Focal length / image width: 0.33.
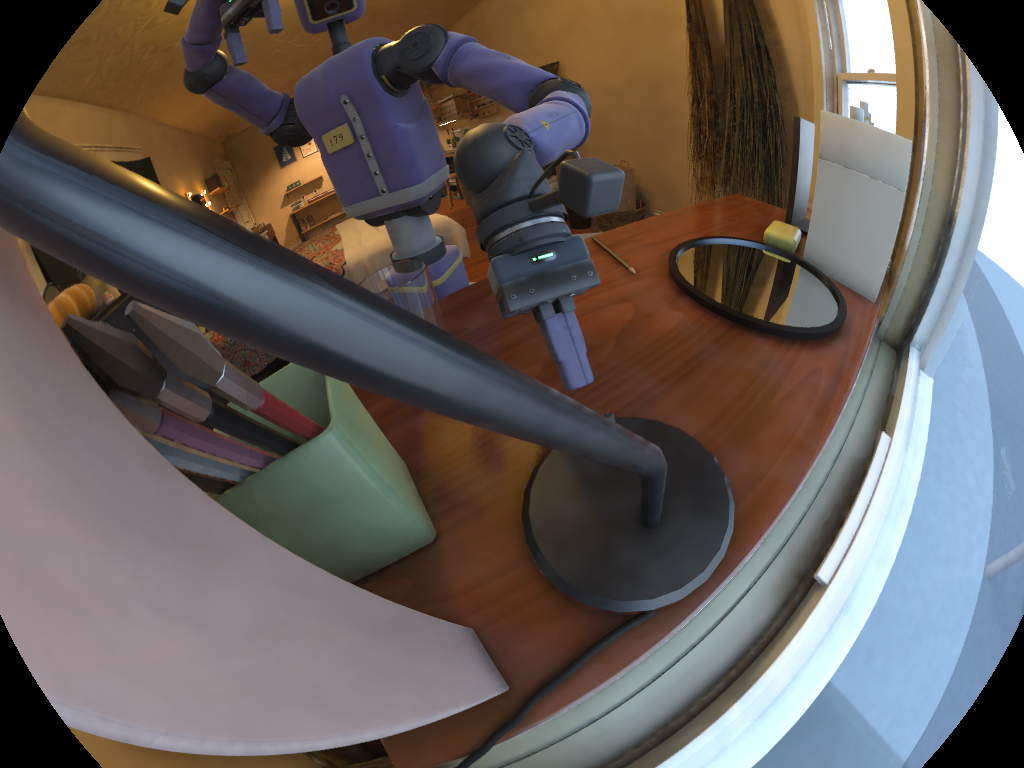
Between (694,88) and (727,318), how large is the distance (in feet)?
6.495

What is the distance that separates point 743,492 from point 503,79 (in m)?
0.517

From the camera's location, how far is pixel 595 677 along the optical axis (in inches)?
5.77

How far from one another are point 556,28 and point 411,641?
136.62 inches

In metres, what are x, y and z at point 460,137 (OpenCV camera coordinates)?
(-0.629, -3.010, 3.340)

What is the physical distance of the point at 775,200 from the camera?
122.9 centimetres

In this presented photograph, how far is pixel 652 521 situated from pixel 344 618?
16.5cm

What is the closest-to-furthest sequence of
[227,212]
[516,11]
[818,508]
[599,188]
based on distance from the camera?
[599,188] → [818,508] → [516,11] → [227,212]

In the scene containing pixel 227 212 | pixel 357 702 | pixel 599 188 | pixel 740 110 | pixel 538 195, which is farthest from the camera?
pixel 227 212

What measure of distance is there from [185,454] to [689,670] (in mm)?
394

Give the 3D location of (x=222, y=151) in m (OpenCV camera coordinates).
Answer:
(-4.704, -3.778, 3.093)

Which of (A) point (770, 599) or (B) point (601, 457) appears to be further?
(A) point (770, 599)

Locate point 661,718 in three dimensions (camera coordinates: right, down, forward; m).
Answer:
(0.133, 0.299, 0.174)

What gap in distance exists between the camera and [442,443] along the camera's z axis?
0.998ft

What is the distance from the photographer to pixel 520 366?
0.360 m

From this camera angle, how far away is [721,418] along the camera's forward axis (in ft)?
0.857

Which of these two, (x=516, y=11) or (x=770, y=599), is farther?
(x=516, y=11)

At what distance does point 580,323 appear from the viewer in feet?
1.298

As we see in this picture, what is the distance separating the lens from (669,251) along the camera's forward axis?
503mm

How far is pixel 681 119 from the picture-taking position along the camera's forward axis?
1.533 metres

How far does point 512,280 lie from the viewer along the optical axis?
217mm

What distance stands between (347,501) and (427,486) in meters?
0.110

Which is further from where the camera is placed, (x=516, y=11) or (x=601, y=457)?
(x=516, y=11)
